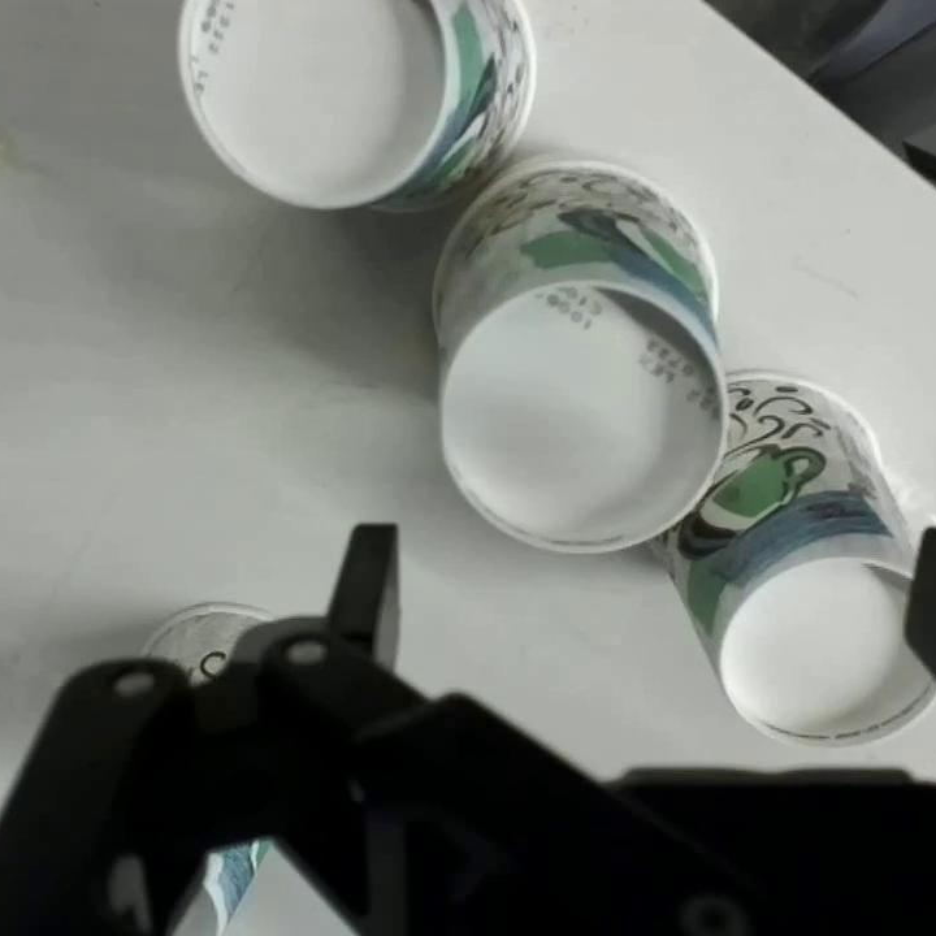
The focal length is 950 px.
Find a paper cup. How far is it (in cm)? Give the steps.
Location: (572, 294)
Endpoints: (442, 365), (718, 346)
Size in pixels = √((718 − 442)² + (365 − 346)²) = 277 px
Real size ≈ 6.2 cm
Depth = focal length × real size ÷ size in pixels = 950 × 6.2 ÷ 277 = 21.3 cm
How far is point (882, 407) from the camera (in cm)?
33.6
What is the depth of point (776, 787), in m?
0.097
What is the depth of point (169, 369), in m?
0.351
